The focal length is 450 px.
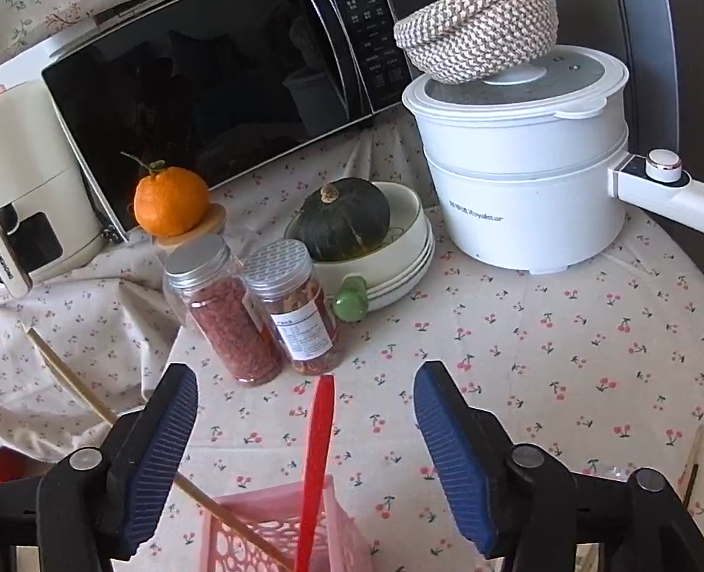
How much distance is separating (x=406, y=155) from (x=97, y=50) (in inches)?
18.31

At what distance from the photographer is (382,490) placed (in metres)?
0.30

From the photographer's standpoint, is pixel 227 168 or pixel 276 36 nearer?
pixel 276 36

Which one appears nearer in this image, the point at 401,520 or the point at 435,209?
the point at 401,520

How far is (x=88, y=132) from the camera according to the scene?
17.08 inches

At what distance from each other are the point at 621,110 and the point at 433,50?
187 millimetres

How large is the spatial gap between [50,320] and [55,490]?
1.924 ft

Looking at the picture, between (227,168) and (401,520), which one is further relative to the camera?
(227,168)

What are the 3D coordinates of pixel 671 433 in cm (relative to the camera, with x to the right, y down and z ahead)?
(23.8, 11.1, 25.3)

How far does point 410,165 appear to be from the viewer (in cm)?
68.1

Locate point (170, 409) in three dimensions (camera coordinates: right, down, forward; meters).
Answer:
(-0.041, 0.029, 0.094)

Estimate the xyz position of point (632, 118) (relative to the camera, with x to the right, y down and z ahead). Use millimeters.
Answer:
(367, -204, 459)

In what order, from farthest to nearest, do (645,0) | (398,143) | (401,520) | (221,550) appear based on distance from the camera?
1. (398,143)
2. (645,0)
3. (401,520)
4. (221,550)

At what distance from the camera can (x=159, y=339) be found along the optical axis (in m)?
0.58

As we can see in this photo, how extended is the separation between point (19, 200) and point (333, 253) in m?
0.44

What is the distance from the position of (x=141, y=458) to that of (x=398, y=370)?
1.076 feet

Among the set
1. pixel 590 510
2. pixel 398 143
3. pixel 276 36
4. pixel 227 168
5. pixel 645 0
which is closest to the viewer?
pixel 590 510

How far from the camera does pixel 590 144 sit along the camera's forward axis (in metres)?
0.32

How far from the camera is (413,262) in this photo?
17.00 inches

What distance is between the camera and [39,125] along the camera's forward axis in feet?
1.55

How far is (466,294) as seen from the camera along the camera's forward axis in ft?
1.44

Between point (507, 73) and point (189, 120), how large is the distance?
36.5cm

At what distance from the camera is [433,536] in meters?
0.27
